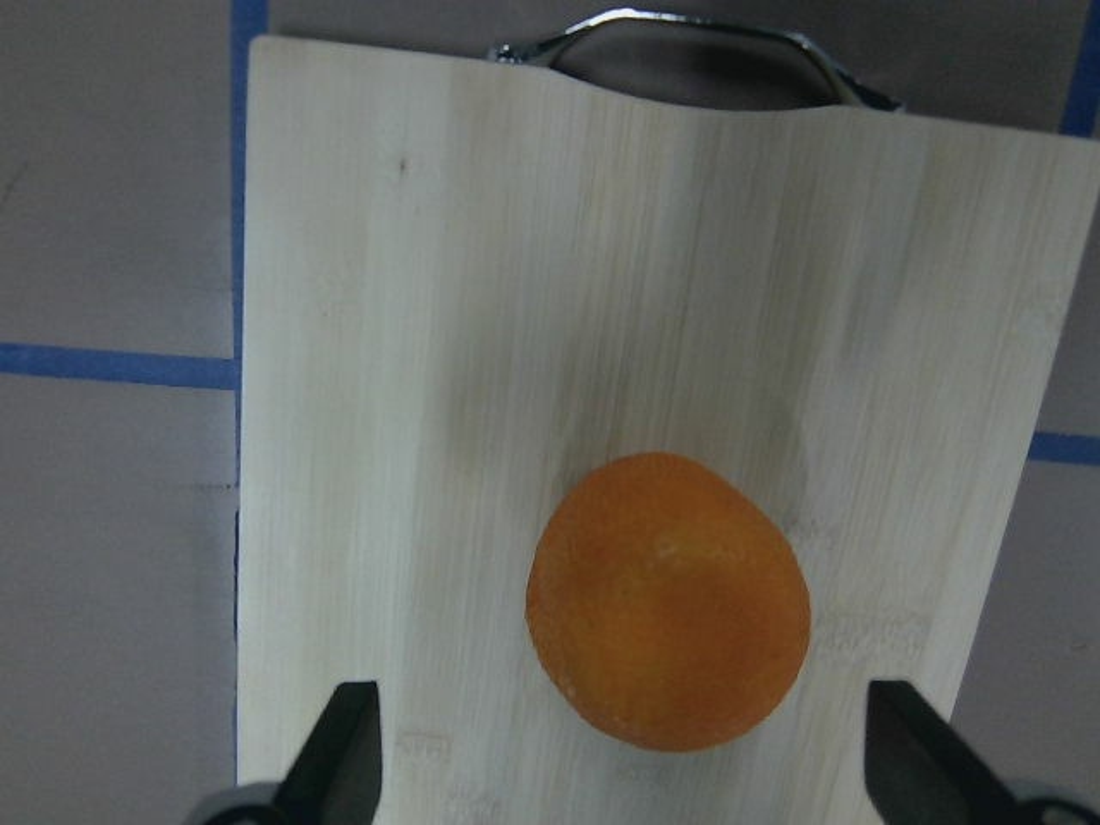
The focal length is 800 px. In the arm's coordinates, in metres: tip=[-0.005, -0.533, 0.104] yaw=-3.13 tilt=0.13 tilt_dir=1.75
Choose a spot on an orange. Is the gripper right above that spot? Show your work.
Orange: at (666, 600)
Going straight down, the gripper lands at: (606, 635)
Error right in the image: about 0.013 m
Error up in the image: about 0.009 m
Image right, in the arm's axes = (cos(yaw), sin(yaw)) = (cos(-3.13), sin(-3.13)) = (-1.000, -0.012)
Image up, in the arm's axes = (-sin(yaw), cos(yaw)) = (0.012, -1.000)
Move = error right * image right + error up * image up = 0.013 * (-1.000, -0.012) + 0.009 * (0.012, -1.000) = (-0.013, -0.009) m
Goal = tip + move = (-0.005, -0.533) + (-0.013, -0.009) = (-0.018, -0.542) m
Length of the move = sqrt((-0.013)^2 + (-0.009)^2) = 0.016 m
Lined up (within 0.02 m)? 0.016 < 0.02, so yes
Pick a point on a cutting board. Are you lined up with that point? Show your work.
Cutting board: at (430, 344)
Going straight down, the gripper lands at: (606, 635)
Error right in the image: about -0.046 m
Error up in the image: about 0.060 m
Image right, in the arm's axes = (cos(yaw), sin(yaw)) = (cos(-3.13), sin(-3.13)) = (-1.000, -0.012)
Image up, in the arm's axes = (-sin(yaw), cos(yaw)) = (0.012, -1.000)
Move = error right * image right + error up * image up = -0.046 * (-1.000, -0.012) + 0.060 * (0.012, -1.000) = (0.047, -0.059) m
Goal = tip + move = (-0.005, -0.533) + (0.047, -0.059) = (0.042, -0.592) m
Length of the move = sqrt(0.047^2 + (-0.059)^2) = 0.075 m
Lined up (within 0.02 m)? 0.075 >= 0.02, so no
